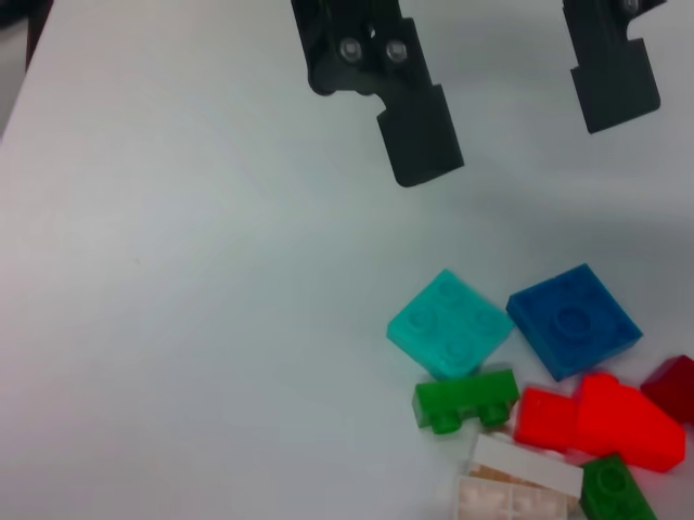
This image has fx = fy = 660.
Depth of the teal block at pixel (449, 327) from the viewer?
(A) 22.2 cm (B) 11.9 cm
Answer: (A)
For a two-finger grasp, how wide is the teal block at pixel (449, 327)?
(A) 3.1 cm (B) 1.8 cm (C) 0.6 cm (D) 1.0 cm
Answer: (A)
